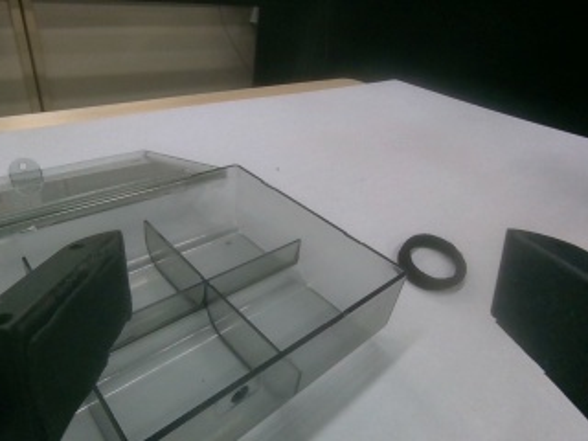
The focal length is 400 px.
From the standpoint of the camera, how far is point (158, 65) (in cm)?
145.0

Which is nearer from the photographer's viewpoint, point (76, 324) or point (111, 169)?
point (76, 324)

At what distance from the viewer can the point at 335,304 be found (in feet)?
0.686

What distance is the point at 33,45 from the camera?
3.869 feet

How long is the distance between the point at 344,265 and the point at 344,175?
16.9 centimetres

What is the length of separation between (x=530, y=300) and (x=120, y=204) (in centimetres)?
18.1

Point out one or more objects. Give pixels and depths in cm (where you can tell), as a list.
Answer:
- ring (432, 263)
- box (269, 276): 21.3 cm

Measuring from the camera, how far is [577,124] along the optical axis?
75.6cm

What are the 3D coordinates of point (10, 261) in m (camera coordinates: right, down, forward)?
(-0.126, 0.018, 0.170)

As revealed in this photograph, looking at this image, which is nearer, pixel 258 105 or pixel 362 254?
pixel 362 254

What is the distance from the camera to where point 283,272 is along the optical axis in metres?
0.222

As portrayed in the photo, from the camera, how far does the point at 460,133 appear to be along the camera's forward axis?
0.500m

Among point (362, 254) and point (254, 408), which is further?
point (362, 254)

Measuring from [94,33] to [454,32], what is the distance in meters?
1.100

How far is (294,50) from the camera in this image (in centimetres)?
147.0

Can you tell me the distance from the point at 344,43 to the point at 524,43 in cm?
58.7

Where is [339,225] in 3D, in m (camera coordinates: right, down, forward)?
(0.031, 0.003, 0.284)

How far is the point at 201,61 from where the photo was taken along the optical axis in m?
1.549
